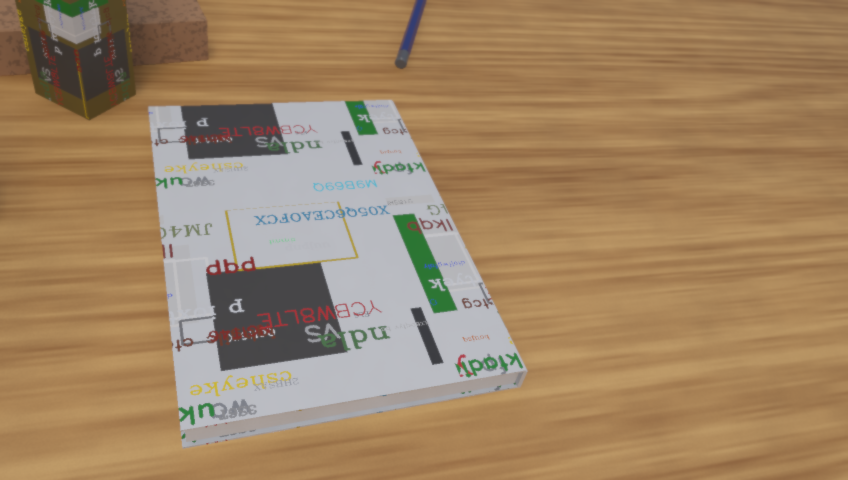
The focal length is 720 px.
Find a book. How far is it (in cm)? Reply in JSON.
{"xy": [313, 270], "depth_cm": 33.6}
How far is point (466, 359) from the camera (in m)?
0.314
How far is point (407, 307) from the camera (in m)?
0.330
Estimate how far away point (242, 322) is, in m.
0.307
